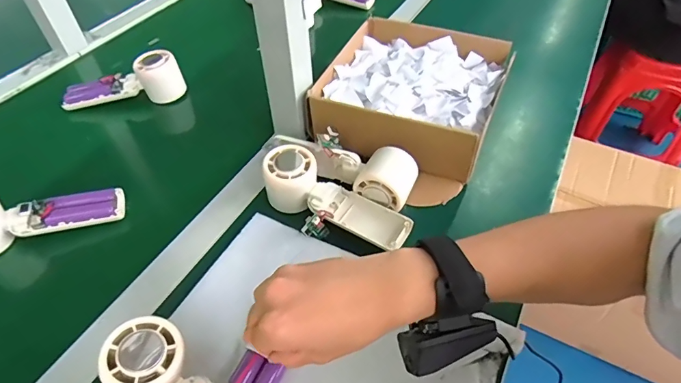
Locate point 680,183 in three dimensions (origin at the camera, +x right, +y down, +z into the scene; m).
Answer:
(0.838, -0.019, 1.054)

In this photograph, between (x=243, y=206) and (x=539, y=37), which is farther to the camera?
(x=539, y=37)

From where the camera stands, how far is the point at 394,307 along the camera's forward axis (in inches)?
11.01

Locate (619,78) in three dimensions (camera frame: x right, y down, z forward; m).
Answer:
(0.842, -0.339, 1.291)

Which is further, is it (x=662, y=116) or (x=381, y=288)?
(x=662, y=116)

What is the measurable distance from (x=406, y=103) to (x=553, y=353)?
0.876 m

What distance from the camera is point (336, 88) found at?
51.7 centimetres

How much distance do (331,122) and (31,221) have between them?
332mm

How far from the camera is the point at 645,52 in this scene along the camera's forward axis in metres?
1.183

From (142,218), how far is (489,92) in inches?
29.06

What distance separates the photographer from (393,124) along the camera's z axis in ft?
1.540

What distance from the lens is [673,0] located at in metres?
1.089

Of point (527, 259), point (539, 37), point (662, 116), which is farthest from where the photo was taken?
point (662, 116)

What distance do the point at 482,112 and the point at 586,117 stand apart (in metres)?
1.164

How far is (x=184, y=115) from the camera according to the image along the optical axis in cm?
64.7

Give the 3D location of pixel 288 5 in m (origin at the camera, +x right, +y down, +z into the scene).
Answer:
(-0.050, -0.181, 0.418)

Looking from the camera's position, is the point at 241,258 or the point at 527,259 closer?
the point at 527,259

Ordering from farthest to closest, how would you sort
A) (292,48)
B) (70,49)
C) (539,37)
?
(539,37) > (70,49) > (292,48)

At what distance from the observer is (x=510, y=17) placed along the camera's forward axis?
46.94 inches

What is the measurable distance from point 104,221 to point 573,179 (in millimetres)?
1125

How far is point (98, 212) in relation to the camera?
0.461 metres

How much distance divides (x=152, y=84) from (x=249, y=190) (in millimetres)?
236

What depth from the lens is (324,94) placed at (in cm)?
51.8
